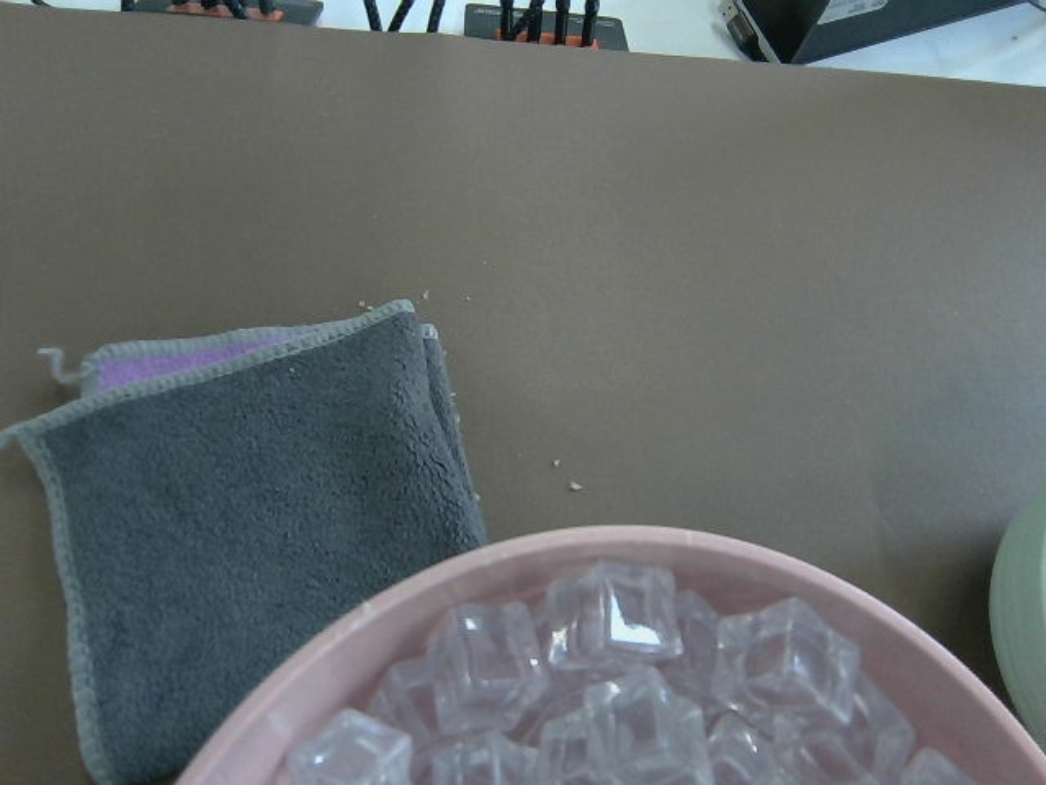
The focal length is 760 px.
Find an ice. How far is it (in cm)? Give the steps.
Position in the image: (357, 751)
Opposite edges: (298, 747), (411, 747)
Span in pixels = 411 - 298 = 113 px
True span ≈ 2.5 cm
Depth = focal length · true span / span in pixels = 760 · 2.5 / 113 = 16.8 cm
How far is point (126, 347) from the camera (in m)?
0.248
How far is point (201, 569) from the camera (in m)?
0.229
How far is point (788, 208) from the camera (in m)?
0.311
